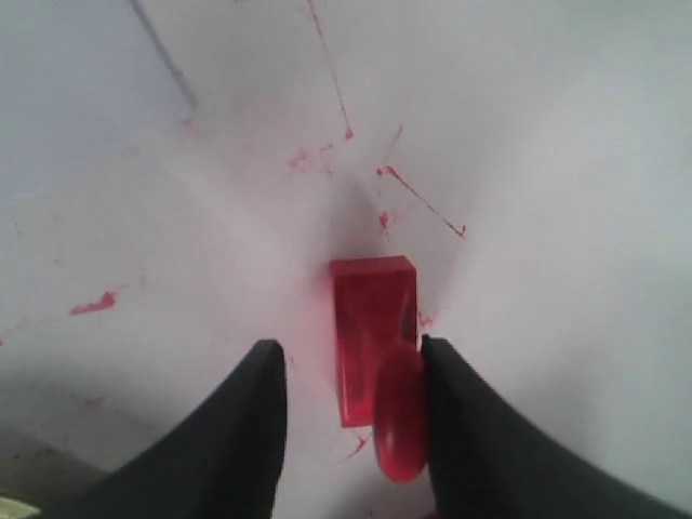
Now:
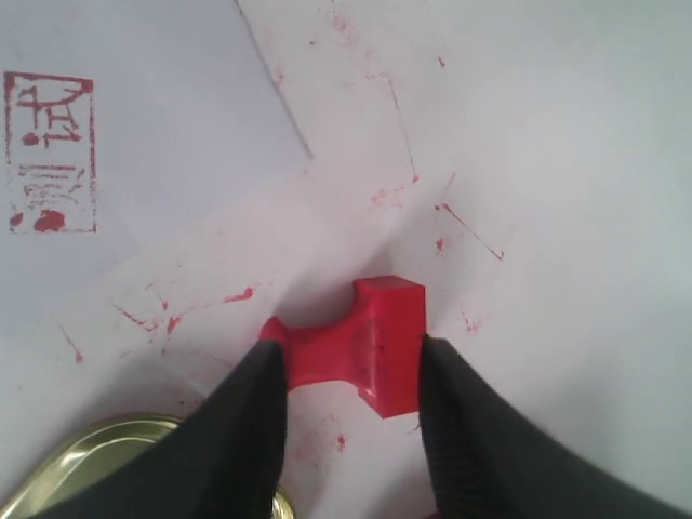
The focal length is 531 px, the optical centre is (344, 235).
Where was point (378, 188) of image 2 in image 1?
[298, 148]
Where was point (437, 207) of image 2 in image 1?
[379, 171]
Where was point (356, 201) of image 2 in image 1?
[267, 166]
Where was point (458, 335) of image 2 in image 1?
hidden
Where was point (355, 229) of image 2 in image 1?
[267, 204]
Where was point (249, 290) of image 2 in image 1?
[109, 296]
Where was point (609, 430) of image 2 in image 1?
[587, 425]
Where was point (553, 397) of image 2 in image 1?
[524, 394]
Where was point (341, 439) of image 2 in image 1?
hidden
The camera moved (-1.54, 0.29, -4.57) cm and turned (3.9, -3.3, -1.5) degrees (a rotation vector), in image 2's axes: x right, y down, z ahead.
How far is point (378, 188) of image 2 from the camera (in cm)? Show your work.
Same point in image 1: (298, 148)
Lens distortion: small
Corrected for the turn = (298, 148) rotated by (-3.9, 3.3, 1.5) degrees = (331, 184)
Disparity in x = 331 - 378 = -47 px
Pixels from centre = 331 - 344 = -13 px
Depth = (focal length * move right - pixels from centre * move ahead) / disparity = (531 * (-1.54) - (-13) * (-4.57)) / (-47) = (-817.74 - 59.41) / (-47) = -877.15 / (-47) = 18.7 cm
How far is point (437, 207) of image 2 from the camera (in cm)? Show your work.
Same point in image 1: (379, 171)
Lens distortion: small
Corrected for the turn = (379, 171) rotated by (-3.9, 3.3, 1.5) degrees = (411, 209)
Disparity in x = 411 - 437 = -26 px
Pixels from centre = 411 - 344 = 67 px
Depth = (focal length * move right - pixels from centre * move ahead) / disparity = (531 * (-1.54) - 67 * (-4.57)) / (-26) = (-817.74 - (-306.19)) / (-26) = -511.55 / (-26) = 19.7 cm
